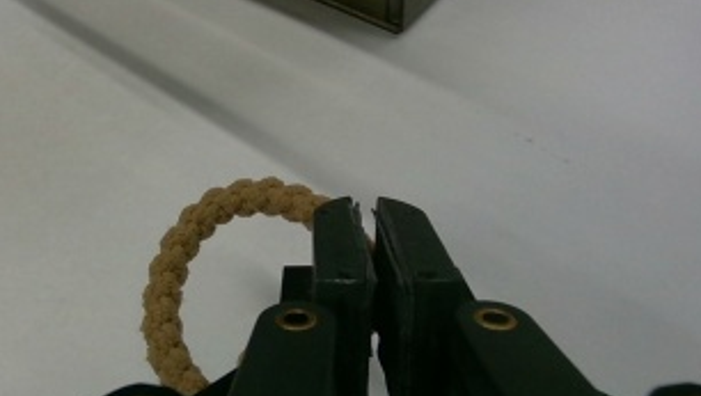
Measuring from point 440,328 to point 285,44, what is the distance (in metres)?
0.182

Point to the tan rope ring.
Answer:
(179, 264)

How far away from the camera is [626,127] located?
0.629 feet

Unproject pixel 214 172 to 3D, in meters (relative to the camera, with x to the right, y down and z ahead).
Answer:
(-0.054, -0.010, 0.192)

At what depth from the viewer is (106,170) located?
0.644 ft

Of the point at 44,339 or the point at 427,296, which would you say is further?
the point at 44,339

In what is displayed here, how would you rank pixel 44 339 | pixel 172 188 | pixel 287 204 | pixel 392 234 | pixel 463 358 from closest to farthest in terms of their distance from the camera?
pixel 463 358 < pixel 392 234 < pixel 287 204 < pixel 44 339 < pixel 172 188

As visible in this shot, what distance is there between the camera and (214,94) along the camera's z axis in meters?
0.215

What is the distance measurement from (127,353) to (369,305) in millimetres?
113

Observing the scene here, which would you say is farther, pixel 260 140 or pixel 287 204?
pixel 260 140

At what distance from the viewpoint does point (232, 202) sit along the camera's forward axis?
12.2 cm

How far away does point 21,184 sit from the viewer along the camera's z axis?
0.195m

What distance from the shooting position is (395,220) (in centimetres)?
9.7

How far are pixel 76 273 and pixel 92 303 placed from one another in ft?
0.048

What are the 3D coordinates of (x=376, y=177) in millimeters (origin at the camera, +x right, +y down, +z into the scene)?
(9, -8, 186)

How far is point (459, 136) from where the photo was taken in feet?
0.637

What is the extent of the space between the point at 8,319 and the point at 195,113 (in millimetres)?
105

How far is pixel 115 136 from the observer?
0.206m
